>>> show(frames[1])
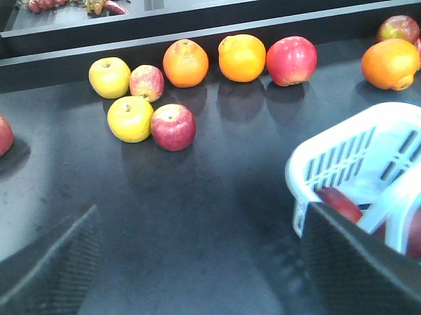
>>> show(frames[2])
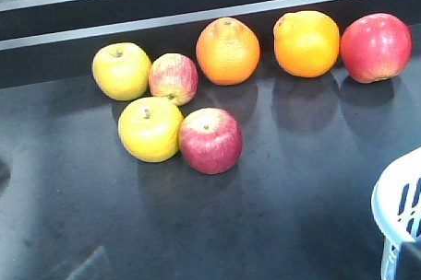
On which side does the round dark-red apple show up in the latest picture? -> right
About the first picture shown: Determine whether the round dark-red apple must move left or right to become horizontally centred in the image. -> left
